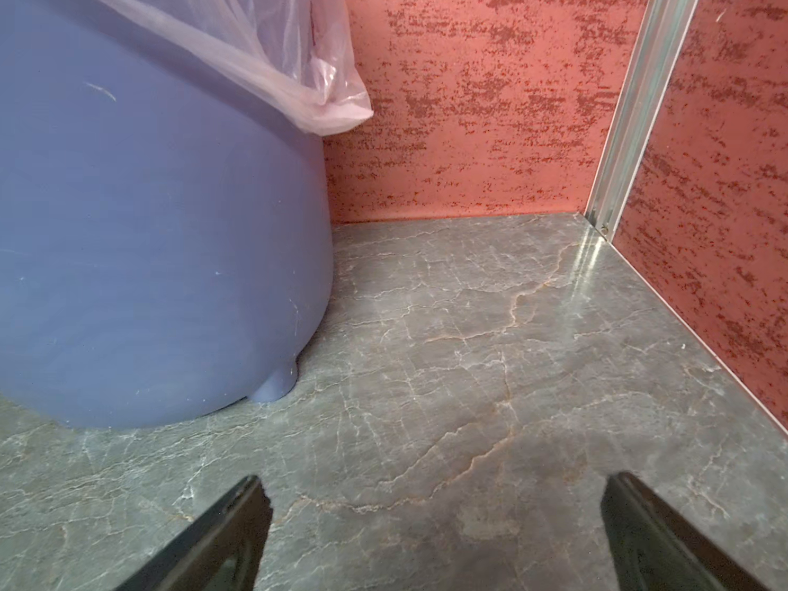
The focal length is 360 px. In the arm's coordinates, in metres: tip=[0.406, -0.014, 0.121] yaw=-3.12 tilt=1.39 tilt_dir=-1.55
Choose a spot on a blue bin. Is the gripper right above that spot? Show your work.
Blue bin: pixel (122, 229)
Going straight down, the gripper lands: below the image
Error right in the image ~ -0.116 m
Error up in the image ~ 0.073 m
Image right, in the arm's axes = (cos(yaw), sin(yaw)) = (cos(-3.12), sin(-3.12)) = (-1.000, -0.022)
Image up, in the arm's axes = (-sin(yaw), cos(yaw)) = (0.022, -1.000)
Move = error right * image right + error up * image up = -0.116 * (-1.000, -0.022) + 0.073 * (0.022, -1.000) = (0.118, -0.070) m
New position = tip + move = (0.406, -0.014) + (0.118, -0.070) = (0.524, -0.084) m
Distance to move = sqrt(0.118**2 + (-0.070)**2) = 0.137 m
Lined up (within 0.02 m)? 0.137 >= 0.02, so no
